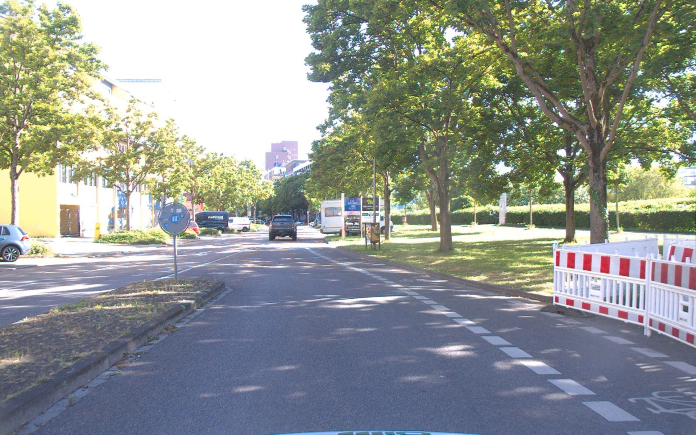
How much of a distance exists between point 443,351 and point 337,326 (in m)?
1.97

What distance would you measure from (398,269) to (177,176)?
1431 inches

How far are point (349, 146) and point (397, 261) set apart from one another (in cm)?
1409

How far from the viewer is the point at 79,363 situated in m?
5.68

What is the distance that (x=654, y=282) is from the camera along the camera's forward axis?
8115mm

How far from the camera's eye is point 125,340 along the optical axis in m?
6.74

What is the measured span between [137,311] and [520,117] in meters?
27.2

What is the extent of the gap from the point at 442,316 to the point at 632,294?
11.6ft

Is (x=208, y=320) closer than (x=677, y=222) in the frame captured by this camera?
Yes

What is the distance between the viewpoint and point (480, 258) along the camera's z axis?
20.9 metres

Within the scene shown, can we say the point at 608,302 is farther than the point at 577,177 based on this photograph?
No

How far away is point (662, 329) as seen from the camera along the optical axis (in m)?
7.79

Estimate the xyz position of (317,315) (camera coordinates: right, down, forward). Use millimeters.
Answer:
(-582, 1546, 9391)

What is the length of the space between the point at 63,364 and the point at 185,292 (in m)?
5.24

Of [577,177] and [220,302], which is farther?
[577,177]

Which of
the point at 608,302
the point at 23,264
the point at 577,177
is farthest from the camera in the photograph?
the point at 577,177

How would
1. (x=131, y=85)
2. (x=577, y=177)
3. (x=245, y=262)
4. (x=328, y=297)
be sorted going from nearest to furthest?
(x=328, y=297), (x=245, y=262), (x=577, y=177), (x=131, y=85)

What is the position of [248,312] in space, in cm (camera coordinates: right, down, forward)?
(-173, 153, 958)

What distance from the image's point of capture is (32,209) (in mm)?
44750

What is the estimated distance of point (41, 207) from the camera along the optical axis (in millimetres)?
44782

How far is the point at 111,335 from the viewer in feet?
22.6

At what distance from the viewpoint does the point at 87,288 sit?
13669 mm

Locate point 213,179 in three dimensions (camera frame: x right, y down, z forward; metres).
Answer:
(-14.36, -3.38, 59.91)
